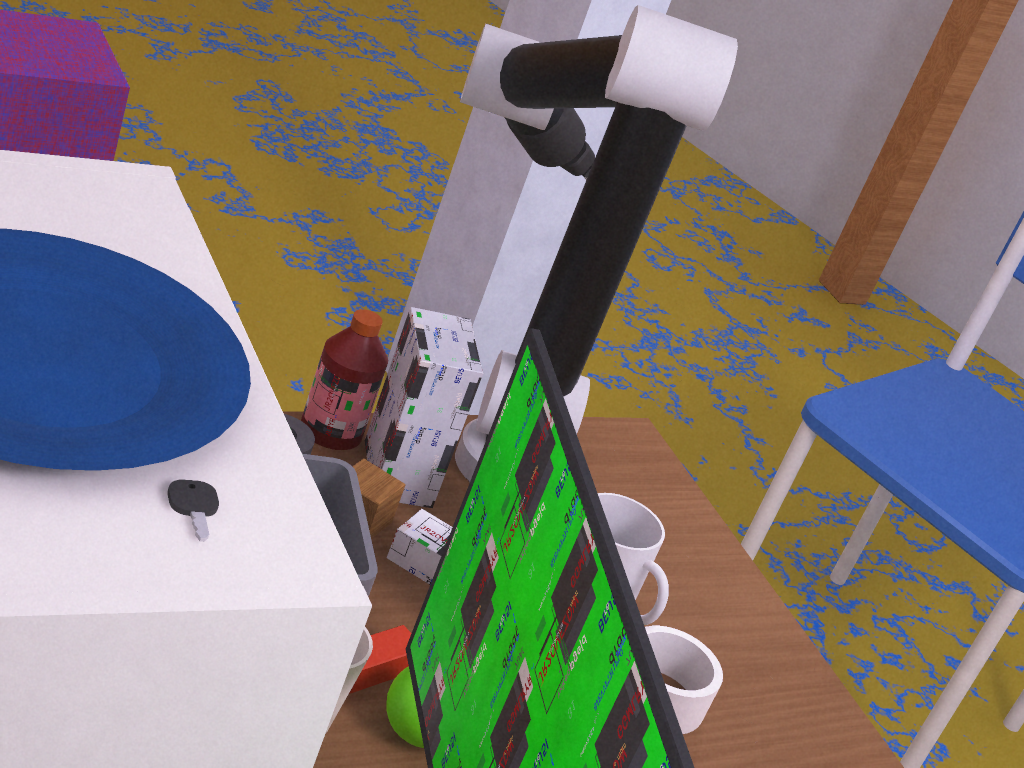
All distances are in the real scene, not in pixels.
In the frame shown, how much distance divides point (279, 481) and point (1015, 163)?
10.643 ft

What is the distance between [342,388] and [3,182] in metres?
0.684

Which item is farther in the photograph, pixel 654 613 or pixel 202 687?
pixel 654 613

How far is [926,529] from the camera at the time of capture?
10.617 ft

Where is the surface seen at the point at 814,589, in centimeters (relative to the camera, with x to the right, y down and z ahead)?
(51.8, 35.2, 294.9)

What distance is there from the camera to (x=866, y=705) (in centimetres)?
272.5

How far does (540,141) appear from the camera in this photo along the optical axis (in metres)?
1.911

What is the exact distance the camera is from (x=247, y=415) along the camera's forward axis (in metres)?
0.954

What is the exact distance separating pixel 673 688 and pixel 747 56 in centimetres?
300.1

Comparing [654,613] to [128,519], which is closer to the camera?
[128,519]

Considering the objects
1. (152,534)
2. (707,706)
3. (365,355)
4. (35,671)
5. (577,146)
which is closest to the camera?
(35,671)

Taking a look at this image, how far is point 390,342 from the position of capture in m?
3.173

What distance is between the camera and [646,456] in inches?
76.98

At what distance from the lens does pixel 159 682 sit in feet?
2.719

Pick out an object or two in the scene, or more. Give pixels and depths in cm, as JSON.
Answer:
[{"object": "bottle", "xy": [346, 383], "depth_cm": 172.8}]

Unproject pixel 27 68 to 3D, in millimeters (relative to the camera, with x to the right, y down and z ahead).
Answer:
(-713, -464, 2535)

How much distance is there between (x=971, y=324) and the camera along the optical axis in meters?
2.715

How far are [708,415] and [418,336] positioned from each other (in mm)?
1725
